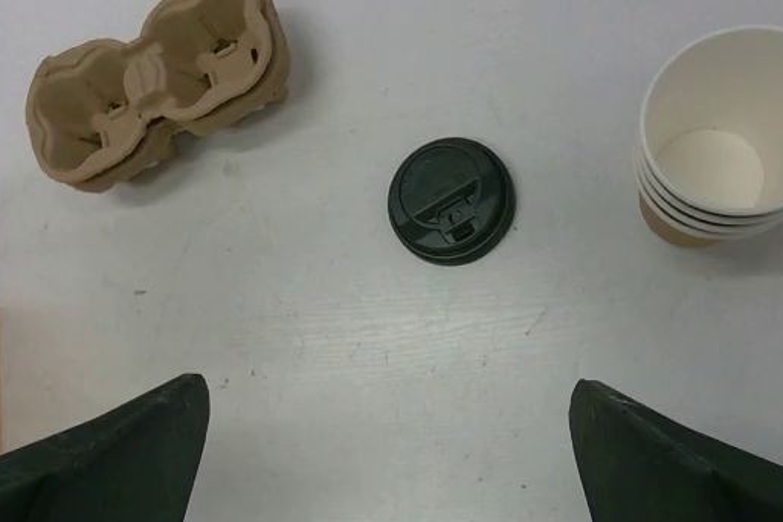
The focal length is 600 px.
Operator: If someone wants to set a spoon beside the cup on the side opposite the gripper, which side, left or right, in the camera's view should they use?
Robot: Right.
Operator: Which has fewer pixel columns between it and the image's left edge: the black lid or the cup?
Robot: The black lid.
